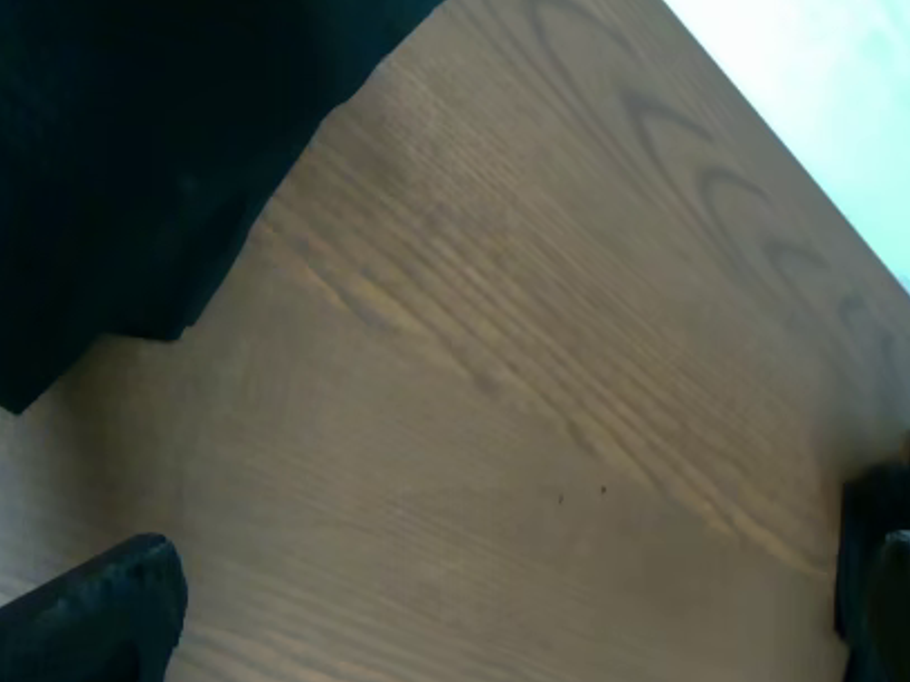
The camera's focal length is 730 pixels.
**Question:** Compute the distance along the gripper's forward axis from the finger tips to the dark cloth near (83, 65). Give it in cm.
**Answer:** Close to 18.2 cm.

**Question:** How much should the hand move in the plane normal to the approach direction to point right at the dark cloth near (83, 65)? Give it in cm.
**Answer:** Shift 14.8 cm to the left and 4.1 cm up.

